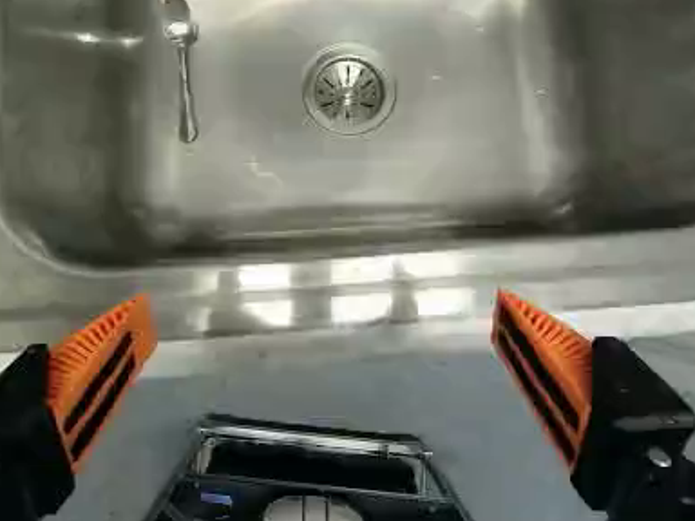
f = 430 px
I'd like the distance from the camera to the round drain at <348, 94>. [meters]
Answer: 0.52 m.
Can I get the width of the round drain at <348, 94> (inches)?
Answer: 4 in.
